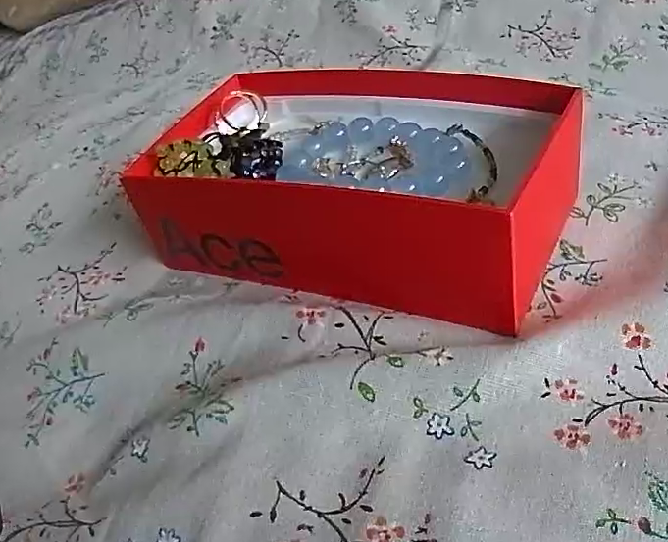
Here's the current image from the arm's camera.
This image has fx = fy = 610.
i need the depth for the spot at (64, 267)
0.316 meters.
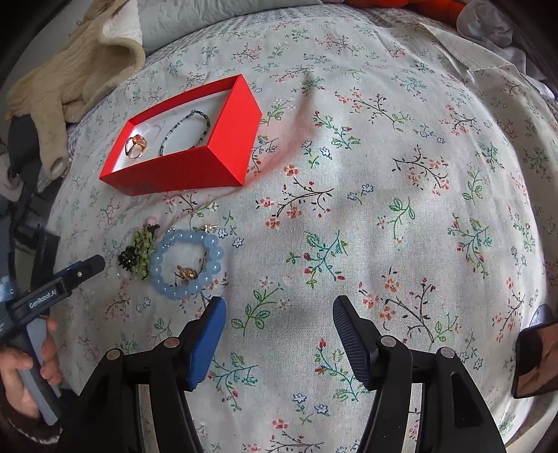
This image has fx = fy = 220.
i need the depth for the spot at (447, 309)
0.114 meters.
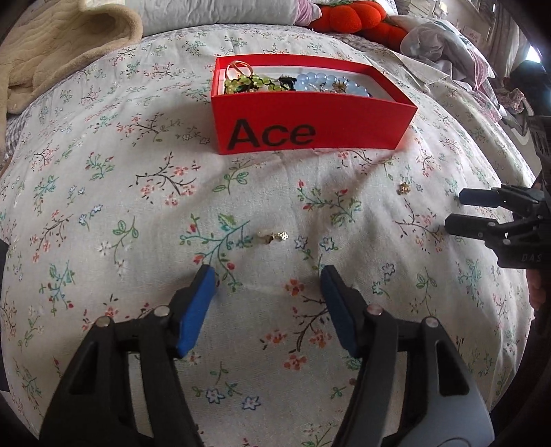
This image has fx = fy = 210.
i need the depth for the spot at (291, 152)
0.172 meters.
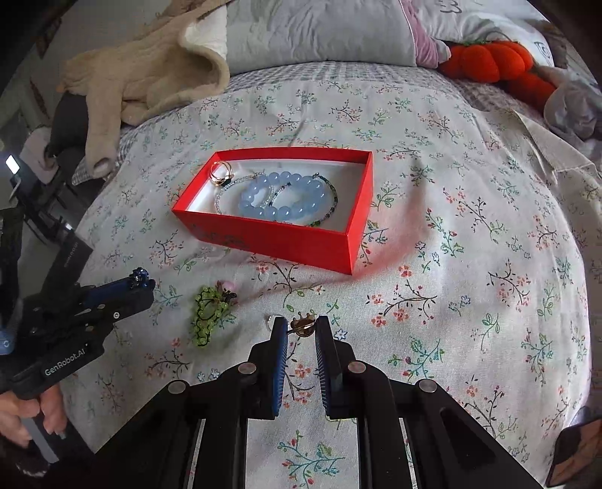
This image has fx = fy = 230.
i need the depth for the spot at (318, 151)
0.194 meters.
